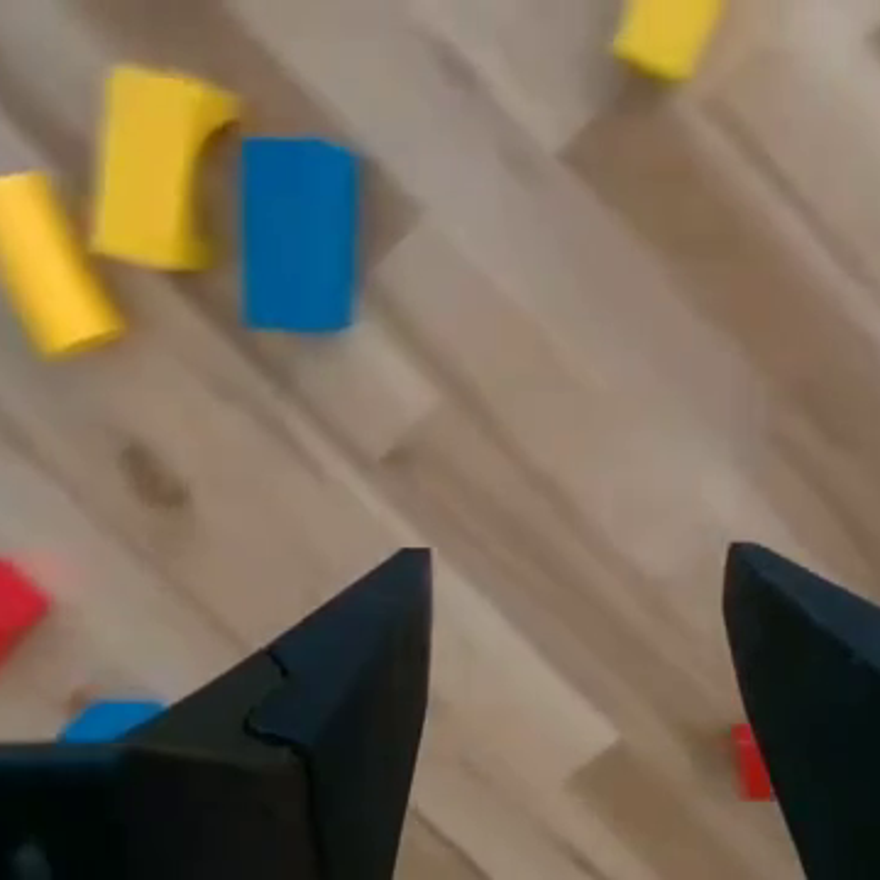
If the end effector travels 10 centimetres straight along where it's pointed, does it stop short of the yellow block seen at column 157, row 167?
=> yes
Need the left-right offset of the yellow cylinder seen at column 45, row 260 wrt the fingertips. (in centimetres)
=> 17.1 centimetres to the left or so.
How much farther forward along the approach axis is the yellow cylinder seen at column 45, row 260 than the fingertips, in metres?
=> Something like 0.180 metres.
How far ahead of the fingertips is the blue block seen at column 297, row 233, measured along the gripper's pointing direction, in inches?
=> 6.6 inches from the fingertips.
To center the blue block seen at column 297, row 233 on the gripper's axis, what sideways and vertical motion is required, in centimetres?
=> The alignment correction needed for the blue block seen at column 297, row 233 in the tool frame is 7.9 centimetres to the left and 2.9 centimetres up.
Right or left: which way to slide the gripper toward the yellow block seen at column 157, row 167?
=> Left for the yellow block seen at column 157, row 167.
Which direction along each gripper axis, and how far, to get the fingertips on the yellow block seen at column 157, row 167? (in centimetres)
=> Move 12.8 centimetres to the left, 4.9 centimetres up and 18.2 centimetres forward.
